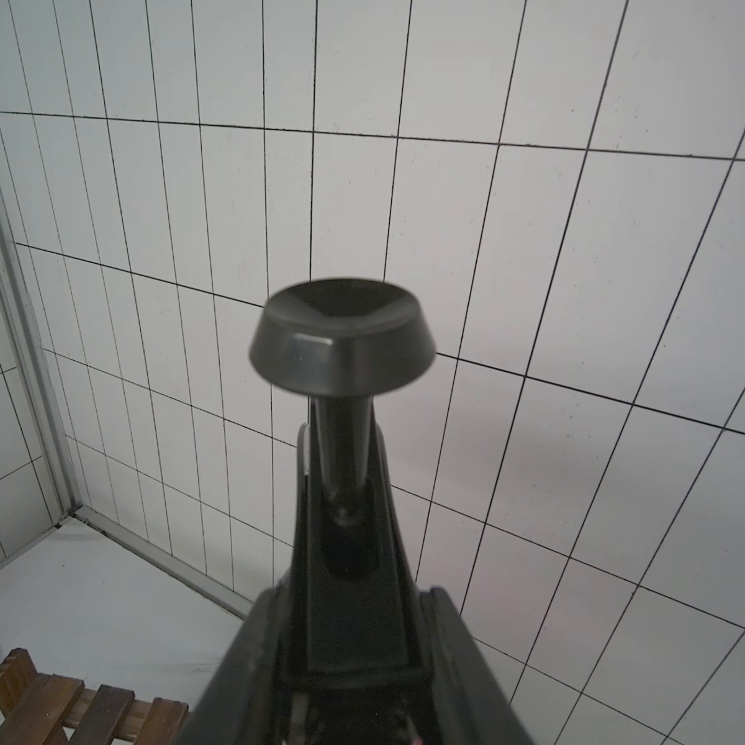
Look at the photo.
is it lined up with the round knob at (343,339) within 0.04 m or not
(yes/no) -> no
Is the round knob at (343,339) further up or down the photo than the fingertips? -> up
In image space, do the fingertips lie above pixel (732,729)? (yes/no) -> yes
